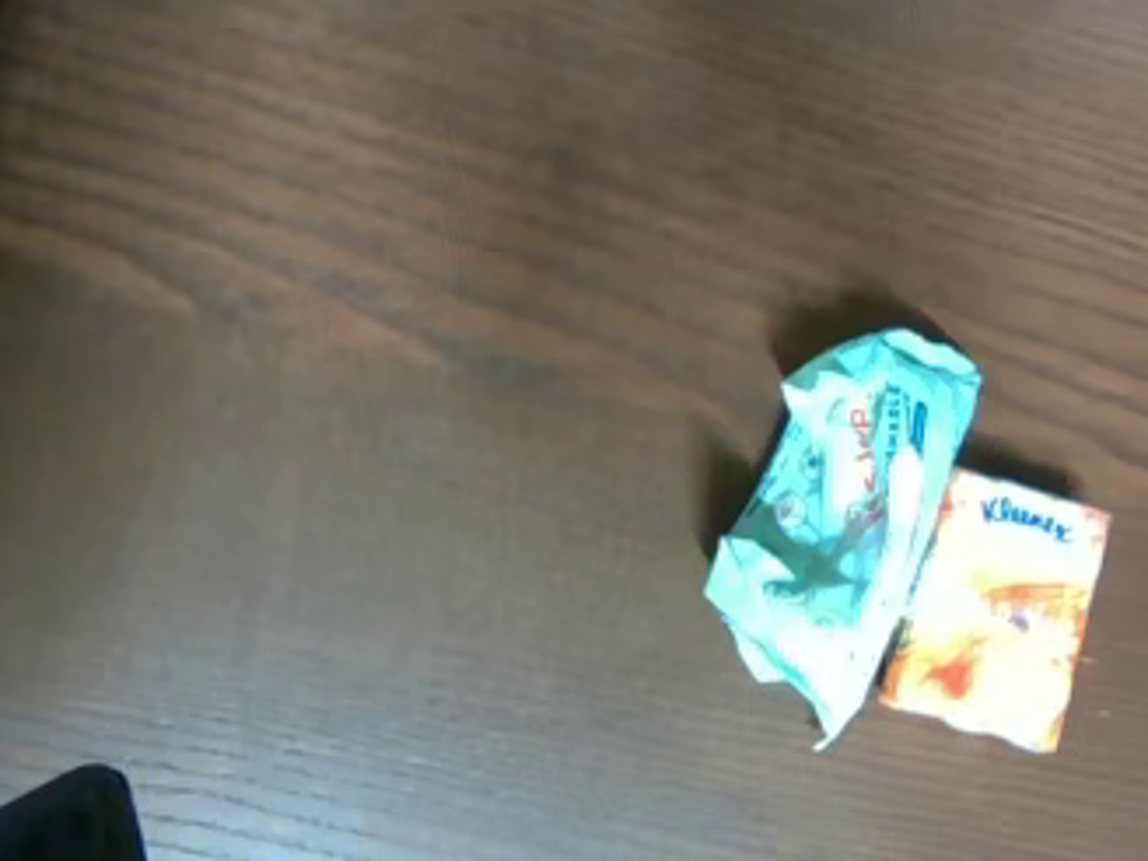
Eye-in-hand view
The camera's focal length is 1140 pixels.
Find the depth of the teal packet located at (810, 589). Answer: About 30.8 cm.
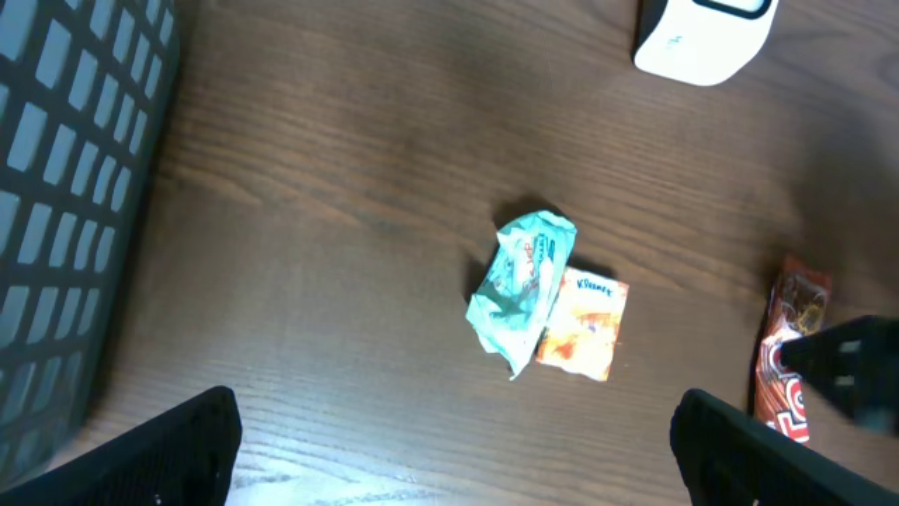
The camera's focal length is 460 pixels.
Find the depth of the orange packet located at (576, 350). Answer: About 32.4 cm.
